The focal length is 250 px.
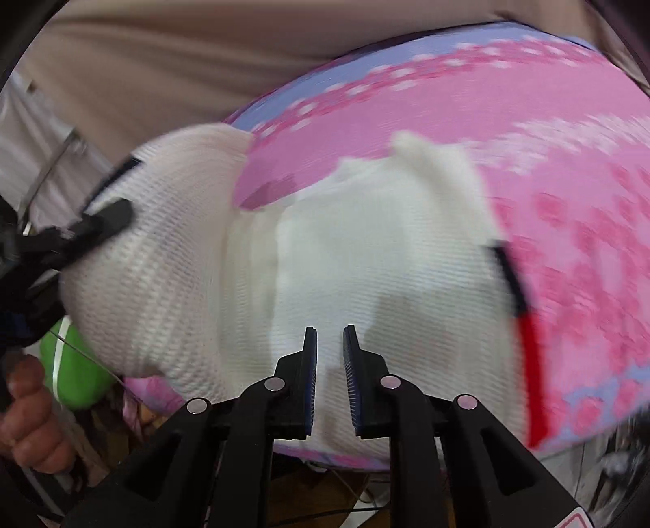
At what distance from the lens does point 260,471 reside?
4.3cm

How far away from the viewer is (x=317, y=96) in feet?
1.39

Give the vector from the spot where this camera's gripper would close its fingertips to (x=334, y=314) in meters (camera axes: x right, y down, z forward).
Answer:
(0.005, -0.008, 0.043)

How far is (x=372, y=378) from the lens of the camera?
8.3 cm

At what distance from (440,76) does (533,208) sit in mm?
286

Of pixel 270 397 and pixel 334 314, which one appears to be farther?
pixel 334 314

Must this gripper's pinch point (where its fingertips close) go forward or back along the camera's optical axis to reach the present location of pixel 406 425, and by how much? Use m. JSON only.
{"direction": "back", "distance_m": 0.072}

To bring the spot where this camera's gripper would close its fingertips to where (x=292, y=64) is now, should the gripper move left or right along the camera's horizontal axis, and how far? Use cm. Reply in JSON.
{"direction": "left", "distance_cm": 9.5}

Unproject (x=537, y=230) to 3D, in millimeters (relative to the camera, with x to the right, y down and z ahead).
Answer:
(179, -37, 155)

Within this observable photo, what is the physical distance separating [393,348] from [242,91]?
826 millimetres

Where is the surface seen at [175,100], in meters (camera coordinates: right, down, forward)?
(-0.474, -0.545, 0.545)

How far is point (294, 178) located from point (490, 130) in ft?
0.87

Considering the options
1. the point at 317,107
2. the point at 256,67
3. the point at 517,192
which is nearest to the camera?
the point at 517,192

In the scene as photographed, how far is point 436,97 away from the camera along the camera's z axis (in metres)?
0.27

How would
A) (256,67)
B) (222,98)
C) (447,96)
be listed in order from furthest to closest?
1. (222,98)
2. (256,67)
3. (447,96)

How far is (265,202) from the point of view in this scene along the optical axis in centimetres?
34.2

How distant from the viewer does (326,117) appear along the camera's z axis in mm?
368

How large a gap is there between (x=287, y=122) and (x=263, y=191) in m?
0.19

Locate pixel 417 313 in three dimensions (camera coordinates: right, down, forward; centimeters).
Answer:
(5.6, 2.4, 14.5)

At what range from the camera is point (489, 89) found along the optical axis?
22.7cm

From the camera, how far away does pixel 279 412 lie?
0.07m

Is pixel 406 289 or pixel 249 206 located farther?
pixel 249 206

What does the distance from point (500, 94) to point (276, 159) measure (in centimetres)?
36.8

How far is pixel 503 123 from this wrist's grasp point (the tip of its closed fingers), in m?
0.31

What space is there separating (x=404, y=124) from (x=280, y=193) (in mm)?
194

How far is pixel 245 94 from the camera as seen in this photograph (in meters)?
0.62

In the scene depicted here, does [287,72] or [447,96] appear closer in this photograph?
[447,96]
